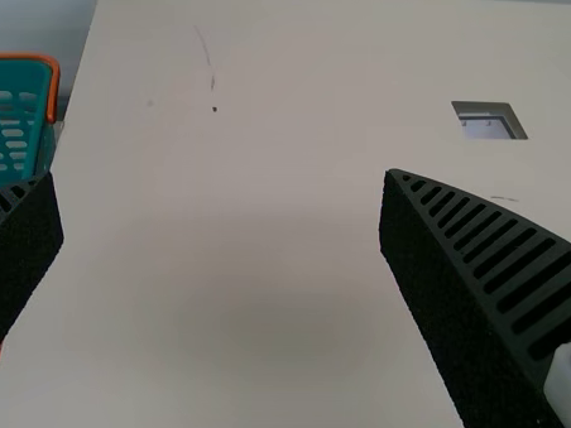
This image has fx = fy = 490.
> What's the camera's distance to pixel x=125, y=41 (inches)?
18.6 inches
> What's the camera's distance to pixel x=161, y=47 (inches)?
18.6 inches
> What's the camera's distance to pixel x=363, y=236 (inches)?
14.8 inches
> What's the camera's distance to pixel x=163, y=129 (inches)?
16.1 inches
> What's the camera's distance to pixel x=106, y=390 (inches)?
11.1 inches
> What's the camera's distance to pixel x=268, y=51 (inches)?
19.4 inches
